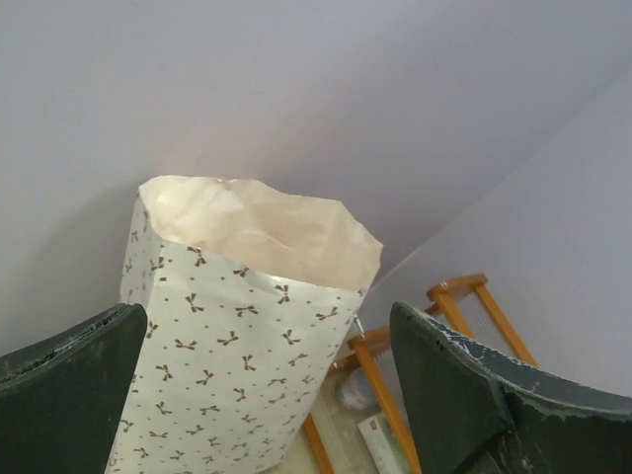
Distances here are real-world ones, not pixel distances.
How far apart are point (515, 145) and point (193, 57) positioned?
45.3 centimetres

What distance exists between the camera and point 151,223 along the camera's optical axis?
32.0 centimetres

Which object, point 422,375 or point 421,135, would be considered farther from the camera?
point 421,135

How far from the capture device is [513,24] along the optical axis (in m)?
0.40

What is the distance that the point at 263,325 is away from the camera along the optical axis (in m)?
0.33

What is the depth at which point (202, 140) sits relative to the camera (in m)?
0.36

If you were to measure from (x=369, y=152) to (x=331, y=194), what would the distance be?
70 millimetres

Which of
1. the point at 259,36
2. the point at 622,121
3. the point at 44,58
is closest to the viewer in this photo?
the point at 44,58

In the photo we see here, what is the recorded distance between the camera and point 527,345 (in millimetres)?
583

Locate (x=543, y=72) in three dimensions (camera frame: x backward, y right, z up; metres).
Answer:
(-0.475, 0.244, 0.177)

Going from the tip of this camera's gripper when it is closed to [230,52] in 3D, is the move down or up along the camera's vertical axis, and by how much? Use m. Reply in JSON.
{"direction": "up", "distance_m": 0.158}

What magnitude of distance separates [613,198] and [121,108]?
0.55 metres

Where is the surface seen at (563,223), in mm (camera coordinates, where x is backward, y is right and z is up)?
(-568, 317, 17)

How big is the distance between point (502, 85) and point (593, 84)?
15.0 centimetres

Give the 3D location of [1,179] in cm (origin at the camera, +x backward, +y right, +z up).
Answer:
(-30.5, -23.9, 4.4)

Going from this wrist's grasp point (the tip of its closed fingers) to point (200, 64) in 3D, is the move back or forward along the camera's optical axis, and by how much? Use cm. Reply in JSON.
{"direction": "forward", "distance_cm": 15.4}

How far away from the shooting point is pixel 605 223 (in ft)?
1.75

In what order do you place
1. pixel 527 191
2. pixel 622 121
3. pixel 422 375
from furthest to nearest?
pixel 527 191 → pixel 622 121 → pixel 422 375

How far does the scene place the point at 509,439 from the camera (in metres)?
0.07

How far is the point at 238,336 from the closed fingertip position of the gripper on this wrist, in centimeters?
20.2

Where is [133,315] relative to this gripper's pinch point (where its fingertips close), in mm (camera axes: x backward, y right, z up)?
(16, -40, 0)

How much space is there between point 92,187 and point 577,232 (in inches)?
22.00

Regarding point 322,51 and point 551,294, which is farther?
point 551,294

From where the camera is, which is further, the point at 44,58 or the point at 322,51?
the point at 322,51

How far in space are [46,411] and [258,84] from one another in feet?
0.98

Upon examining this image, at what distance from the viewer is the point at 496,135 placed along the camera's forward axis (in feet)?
1.77

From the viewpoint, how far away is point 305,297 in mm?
314
